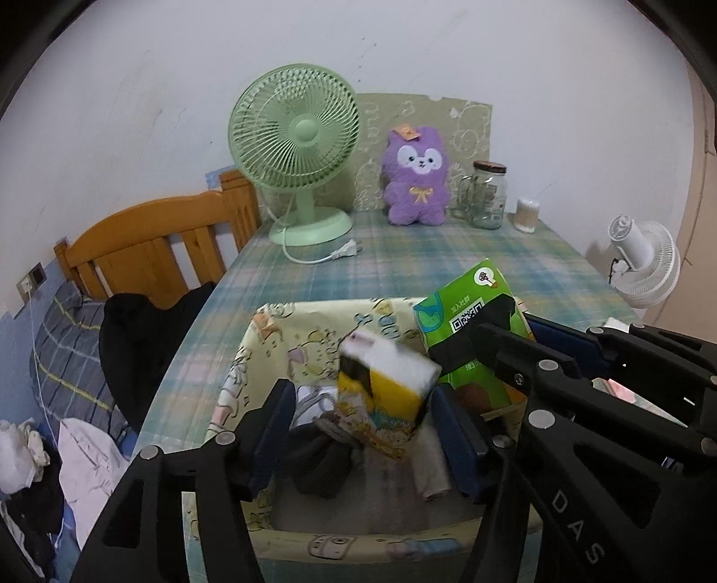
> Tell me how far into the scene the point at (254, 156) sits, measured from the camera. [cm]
~33.4cm
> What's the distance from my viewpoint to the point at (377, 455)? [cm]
~16.9cm
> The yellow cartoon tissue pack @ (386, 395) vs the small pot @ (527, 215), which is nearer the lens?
the yellow cartoon tissue pack
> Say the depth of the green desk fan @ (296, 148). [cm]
~34.2cm
